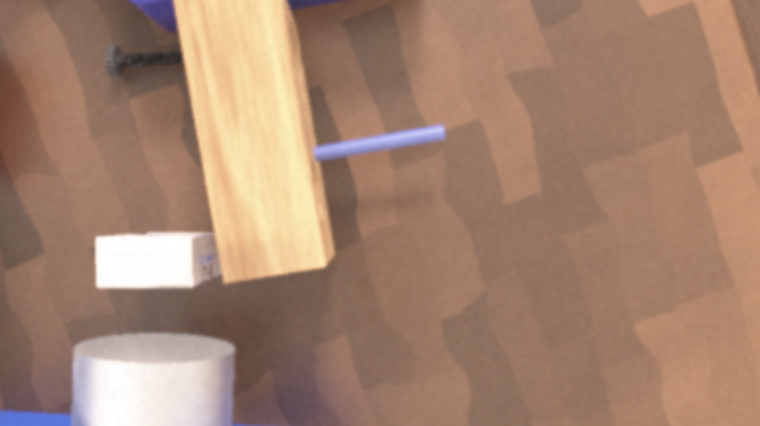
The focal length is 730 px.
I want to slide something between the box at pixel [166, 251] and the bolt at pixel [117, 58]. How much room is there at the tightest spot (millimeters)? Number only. 62
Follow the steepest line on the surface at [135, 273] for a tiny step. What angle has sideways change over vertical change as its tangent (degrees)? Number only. 89
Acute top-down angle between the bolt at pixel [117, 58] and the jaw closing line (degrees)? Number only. 2
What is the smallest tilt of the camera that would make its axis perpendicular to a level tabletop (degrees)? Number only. 1
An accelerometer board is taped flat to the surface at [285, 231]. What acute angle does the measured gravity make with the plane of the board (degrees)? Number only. 90
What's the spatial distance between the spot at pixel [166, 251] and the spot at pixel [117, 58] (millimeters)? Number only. 93
